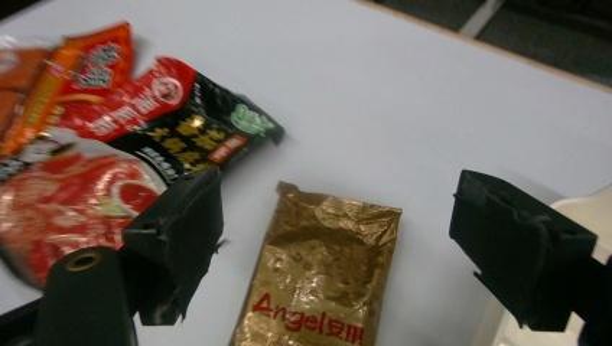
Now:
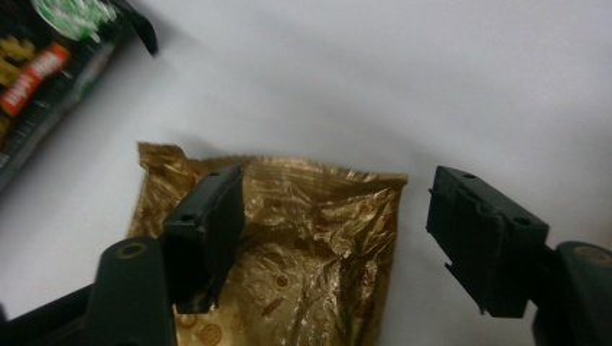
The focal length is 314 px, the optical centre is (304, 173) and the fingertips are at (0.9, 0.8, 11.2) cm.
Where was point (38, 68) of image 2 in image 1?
[228, 144]
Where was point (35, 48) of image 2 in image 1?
[225, 136]
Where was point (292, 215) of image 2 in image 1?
[345, 225]
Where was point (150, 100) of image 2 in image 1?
[272, 167]
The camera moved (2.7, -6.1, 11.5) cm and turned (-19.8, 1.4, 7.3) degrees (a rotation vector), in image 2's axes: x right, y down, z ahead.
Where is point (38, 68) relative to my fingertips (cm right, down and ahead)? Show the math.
Match in image 1: (228, 144)
Lens distortion: small
With the camera's turn undone = (228, 144) rotated by (19.8, -1.4, -7.3) degrees = (201, 38)
Disparity in x = 201 - 38 = 163 px
Pixels from centre = 201 - 304 = -103 px
Depth = (focal length × move right - pixels from centre × move ahead) / disparity = (314 × 2.7 - (-103) × 11.5) / 163 = (847.8 - (-1184.5)) / 163 = 2032.3 / 163 = 12.5 cm
Right of the camera = (x - centre x) × depth / focal length = (38 - 304) × 12.5 / 314 = -10.6 cm
Down from the camera = (y - centre y) × depth / focal length = (68 - 173) × 12.5 / 314 = -4.2 cm
Offset = (right, down, depth) - fingertips = (-10.6, -4.2, 12.5) - (0.9, 0.8, 11.2) = (-11.5, -5.0, 1.3) cm
Is that point where the fingertips would close? no
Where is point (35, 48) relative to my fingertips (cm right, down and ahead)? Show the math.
Match in image 1: (225, 136)
Lens distortion: small
With the camera's turn undone = (225, 136) rotated by (19.8, -1.4, -7.3) degrees = (196, 29)
Disparity in x = 196 - 35 = 161 px
Pixels from centre = 196 - 304 = -108 px
Depth = (focal length × move right - pixels from centre × move ahead) / disparity = (314 × 2.7 - (-108) × 11.5) / 161 = (847.8 - (-1242)) / 161 = 2089.8 / 161 = 13.0 cm
Right of the camera = (x - centre x) × depth / focal length = (35 - 304) × 13.0 / 314 = -11.1 cm
Down from the camera = (y - centre y) × depth / focal length = (48 - 173) × 13.0 / 314 = -5.2 cm
Offset = (right, down, depth) - fingertips = (-11.1, -5.2, 13.0) - (0.9, 0.8, 11.2) = (-12.0, -6.0, 1.8) cm
Is that point where the fingertips would close? no
